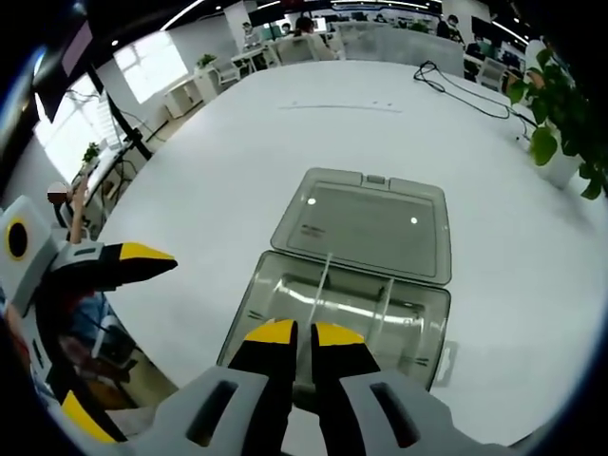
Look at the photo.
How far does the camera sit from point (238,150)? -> 35.4 centimeters
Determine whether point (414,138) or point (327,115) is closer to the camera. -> point (414,138)
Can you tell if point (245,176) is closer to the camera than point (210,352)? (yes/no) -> no
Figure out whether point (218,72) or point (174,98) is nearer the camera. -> point (218,72)
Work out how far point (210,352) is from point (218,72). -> 375.0 centimeters
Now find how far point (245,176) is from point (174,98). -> 451.2 centimeters
